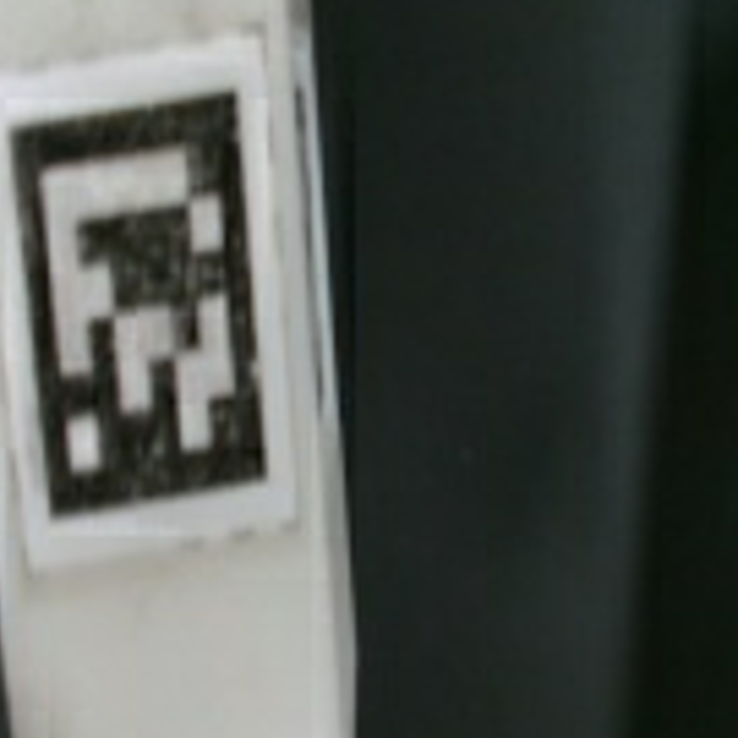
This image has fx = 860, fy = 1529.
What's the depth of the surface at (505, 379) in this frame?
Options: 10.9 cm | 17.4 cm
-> 10.9 cm
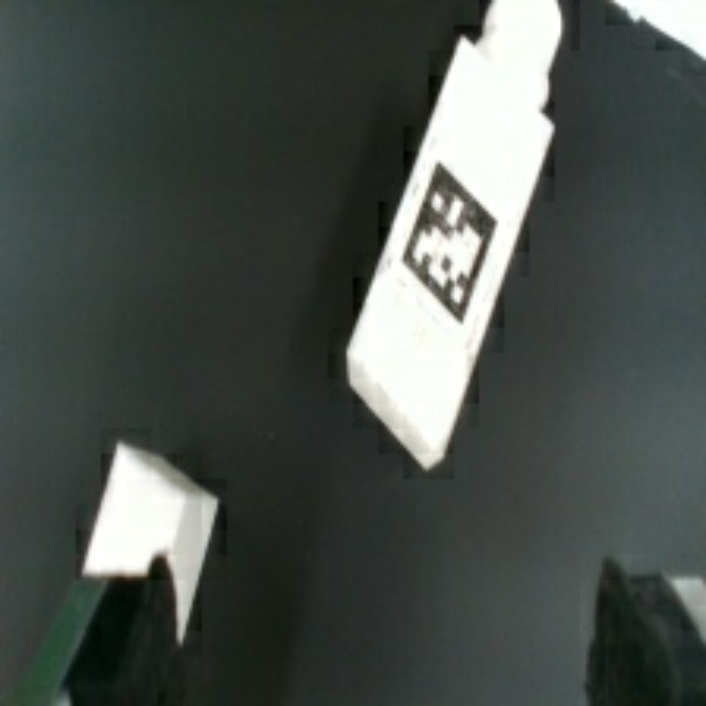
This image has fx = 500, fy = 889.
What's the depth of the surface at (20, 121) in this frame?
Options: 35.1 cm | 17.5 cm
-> 17.5 cm
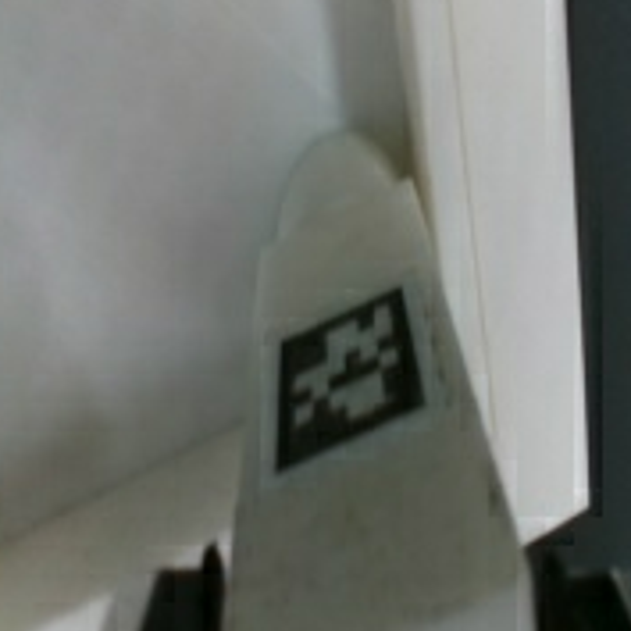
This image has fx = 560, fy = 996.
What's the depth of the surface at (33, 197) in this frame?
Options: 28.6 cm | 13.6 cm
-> 13.6 cm
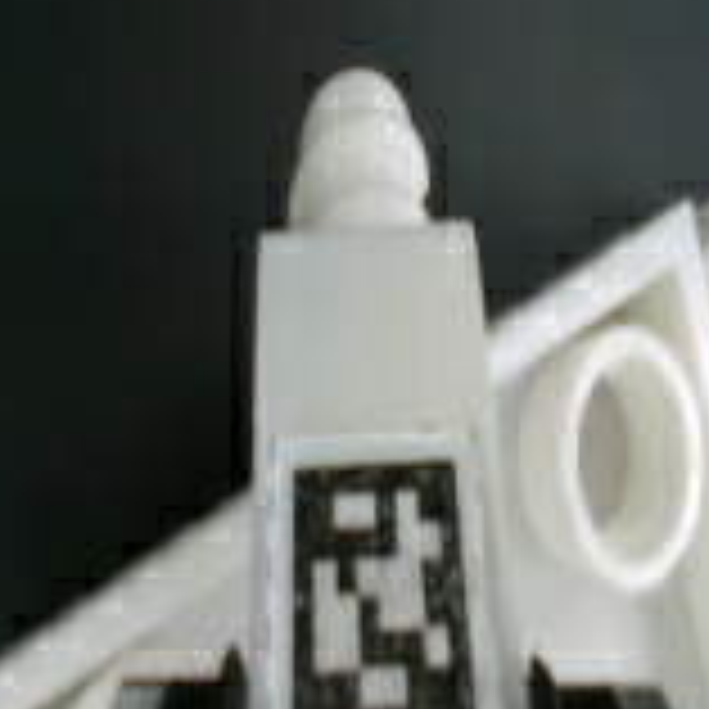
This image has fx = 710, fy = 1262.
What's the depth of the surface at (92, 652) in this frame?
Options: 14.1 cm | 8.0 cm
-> 14.1 cm
